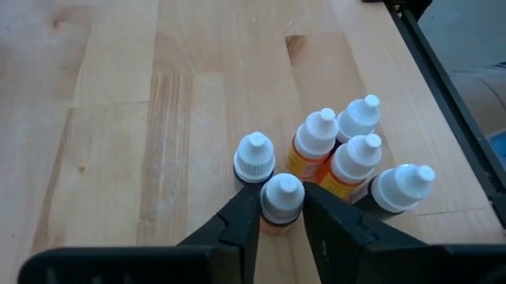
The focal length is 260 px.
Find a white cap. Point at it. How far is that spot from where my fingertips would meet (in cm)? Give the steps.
Where the fingertips would meet: pixel (278, 189), depth ≈ 11.0 cm
White cap: pixel (254, 156), depth ≈ 9.7 cm
Ahead = object depth - fingertip depth = 9.7 - 11.0 = -1.3 cm
Right of the fingertips ≈ -1.0 cm
Down from the fingertips ≈ -1.5 cm
Distance = sqrt(ahead^2 + right^2 + down^2) = sqrt((-1.3)^2 + (-1.0)^2 + (-1.5)^2) = 2.2 cm
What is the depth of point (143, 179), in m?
0.135
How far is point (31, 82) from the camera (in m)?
0.161
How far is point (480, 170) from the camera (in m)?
0.145
